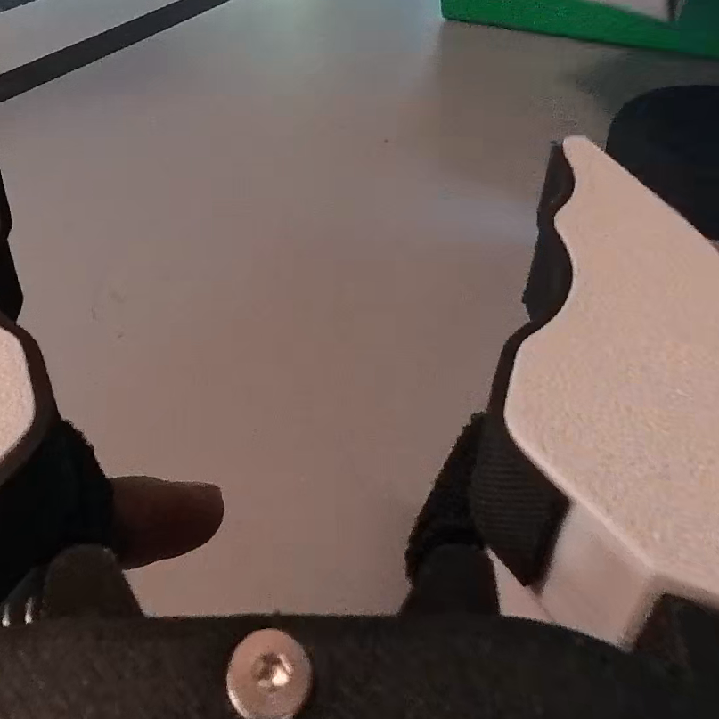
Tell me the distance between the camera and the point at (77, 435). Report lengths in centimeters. Estimated at 23.7 centimeters.
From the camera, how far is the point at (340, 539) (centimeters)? Approximately 21.6 centimeters.
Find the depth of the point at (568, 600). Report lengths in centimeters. Looks like 7.8 centimeters.
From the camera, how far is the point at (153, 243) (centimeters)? Close to 31.7 centimeters.
